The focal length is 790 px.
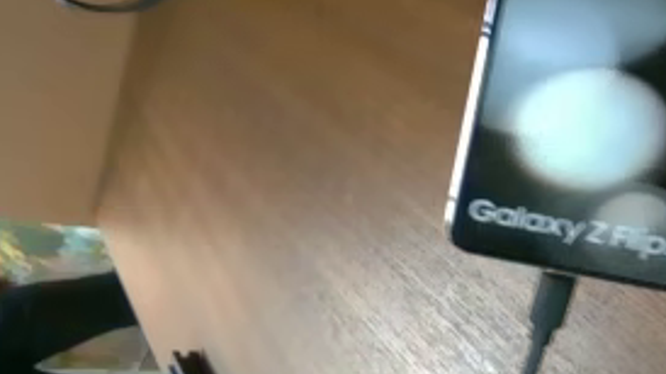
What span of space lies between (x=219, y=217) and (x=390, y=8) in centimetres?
22.6

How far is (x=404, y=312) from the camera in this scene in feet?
1.302

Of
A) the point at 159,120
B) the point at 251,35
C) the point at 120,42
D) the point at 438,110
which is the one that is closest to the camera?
the point at 438,110

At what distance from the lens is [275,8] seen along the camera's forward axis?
1.817 feet

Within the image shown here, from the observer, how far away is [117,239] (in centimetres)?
79.1

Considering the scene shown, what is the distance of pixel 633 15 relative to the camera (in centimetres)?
20.5

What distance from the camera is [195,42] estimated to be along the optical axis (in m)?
0.671

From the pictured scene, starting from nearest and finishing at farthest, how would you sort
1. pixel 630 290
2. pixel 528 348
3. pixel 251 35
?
1. pixel 630 290
2. pixel 528 348
3. pixel 251 35

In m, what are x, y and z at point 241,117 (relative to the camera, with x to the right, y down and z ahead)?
(-0.068, -0.051, 0.580)

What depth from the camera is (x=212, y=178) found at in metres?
0.611

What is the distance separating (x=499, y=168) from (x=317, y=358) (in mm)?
262

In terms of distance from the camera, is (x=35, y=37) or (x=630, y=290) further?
(x=35, y=37)

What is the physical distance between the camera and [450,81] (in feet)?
1.276

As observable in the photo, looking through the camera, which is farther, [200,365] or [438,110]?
[200,365]

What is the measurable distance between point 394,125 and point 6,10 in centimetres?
49.3

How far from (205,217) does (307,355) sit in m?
0.185

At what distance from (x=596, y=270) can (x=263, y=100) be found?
35.6cm

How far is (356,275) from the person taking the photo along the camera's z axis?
43.4cm

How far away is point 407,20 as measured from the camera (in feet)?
1.389

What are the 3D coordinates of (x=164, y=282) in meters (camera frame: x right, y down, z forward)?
(-0.147, 0.083, 0.673)

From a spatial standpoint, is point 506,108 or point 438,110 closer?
point 506,108

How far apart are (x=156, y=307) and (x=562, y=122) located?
20.86 inches

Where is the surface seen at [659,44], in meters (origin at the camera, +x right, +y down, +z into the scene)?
(0.081, -0.035, 0.206)
